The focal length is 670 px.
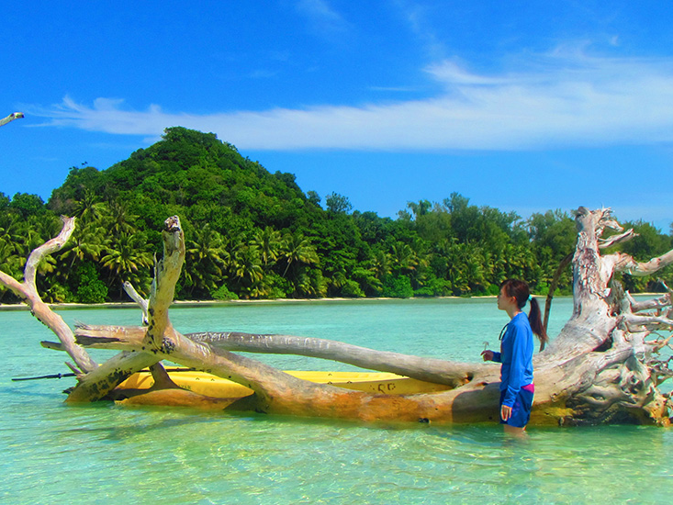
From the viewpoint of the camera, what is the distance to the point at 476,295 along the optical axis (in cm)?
5904

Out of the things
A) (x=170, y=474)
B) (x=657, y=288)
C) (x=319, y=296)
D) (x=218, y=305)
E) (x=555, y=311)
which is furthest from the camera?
(x=657, y=288)

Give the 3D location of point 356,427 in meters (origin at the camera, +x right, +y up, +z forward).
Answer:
(0.20, -1.67, 6.39)

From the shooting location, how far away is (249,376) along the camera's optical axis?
6.42 m

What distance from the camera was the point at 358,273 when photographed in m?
50.5

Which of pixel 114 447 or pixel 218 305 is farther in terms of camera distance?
pixel 218 305

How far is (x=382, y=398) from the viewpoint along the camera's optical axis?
249 inches

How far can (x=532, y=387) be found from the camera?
513 cm

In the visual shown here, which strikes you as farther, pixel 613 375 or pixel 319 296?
pixel 319 296

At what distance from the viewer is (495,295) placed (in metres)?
59.7

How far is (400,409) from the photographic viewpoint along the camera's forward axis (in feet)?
20.4

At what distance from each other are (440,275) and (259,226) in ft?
54.5

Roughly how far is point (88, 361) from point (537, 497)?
17.9 feet

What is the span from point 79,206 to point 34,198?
23.2 feet

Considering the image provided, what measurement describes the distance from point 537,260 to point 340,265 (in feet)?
74.4

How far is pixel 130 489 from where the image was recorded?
4699mm

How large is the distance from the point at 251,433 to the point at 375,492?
2.05 metres

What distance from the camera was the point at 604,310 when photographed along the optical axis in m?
6.77

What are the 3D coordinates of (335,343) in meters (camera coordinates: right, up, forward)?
(-0.01, -0.91, 6.63)

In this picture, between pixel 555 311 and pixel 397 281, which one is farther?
pixel 397 281

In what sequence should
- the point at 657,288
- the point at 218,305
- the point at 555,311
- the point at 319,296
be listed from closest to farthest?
the point at 555,311 < the point at 218,305 < the point at 319,296 < the point at 657,288

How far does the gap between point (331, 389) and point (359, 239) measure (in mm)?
45761

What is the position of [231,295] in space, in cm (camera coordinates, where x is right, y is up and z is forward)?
(-671, -275, 4339)
